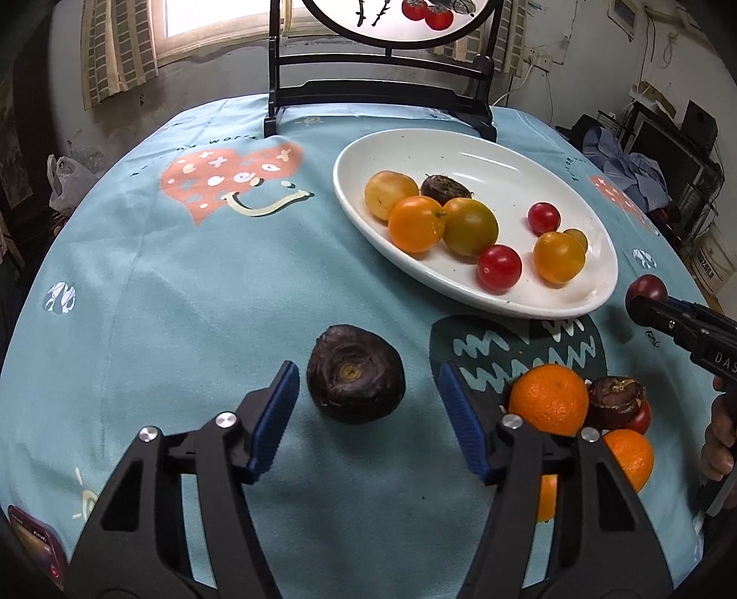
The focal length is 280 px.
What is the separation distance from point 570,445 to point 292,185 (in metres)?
0.258

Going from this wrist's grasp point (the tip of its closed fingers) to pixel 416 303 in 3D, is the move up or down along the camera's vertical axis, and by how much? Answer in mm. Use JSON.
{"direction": "up", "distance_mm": 28}

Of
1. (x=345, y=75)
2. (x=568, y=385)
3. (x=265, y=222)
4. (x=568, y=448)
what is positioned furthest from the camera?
(x=345, y=75)

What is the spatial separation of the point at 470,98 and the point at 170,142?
49.7 cm

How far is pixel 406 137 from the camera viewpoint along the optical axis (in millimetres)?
275

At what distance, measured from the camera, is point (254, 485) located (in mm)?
98

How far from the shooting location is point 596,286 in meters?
0.162

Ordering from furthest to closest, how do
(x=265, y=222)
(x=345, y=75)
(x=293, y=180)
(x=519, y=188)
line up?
1. (x=345, y=75)
2. (x=519, y=188)
3. (x=293, y=180)
4. (x=265, y=222)

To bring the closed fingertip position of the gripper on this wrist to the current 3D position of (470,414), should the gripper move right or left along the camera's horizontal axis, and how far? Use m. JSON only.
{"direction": "right", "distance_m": 0.032}

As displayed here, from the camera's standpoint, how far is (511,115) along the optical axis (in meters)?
0.522

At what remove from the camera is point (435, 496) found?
0.102m

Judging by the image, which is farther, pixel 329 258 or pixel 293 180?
pixel 293 180

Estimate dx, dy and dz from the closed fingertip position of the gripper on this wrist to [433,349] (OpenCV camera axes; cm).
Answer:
(3.4, -0.5, 1.3)

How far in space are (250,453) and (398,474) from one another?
2.98 inches

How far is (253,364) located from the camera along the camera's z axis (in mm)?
135

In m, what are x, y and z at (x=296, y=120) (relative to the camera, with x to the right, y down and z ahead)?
(-0.107, -0.255, 0.356)

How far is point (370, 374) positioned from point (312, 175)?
0.202 meters

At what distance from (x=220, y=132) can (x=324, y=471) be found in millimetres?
436

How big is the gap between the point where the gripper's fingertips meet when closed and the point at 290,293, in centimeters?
6.6

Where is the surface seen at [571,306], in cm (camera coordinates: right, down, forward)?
(13.4, 0.9, 15.2)

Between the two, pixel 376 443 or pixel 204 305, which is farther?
pixel 204 305

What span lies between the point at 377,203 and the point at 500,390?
140mm

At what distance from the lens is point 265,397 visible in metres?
0.086

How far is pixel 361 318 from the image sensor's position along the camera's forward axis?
0.519 feet

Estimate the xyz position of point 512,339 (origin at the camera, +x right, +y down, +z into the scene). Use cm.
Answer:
(9.0, 2.9, 15.8)

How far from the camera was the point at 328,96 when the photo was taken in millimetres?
357

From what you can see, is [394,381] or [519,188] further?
[519,188]
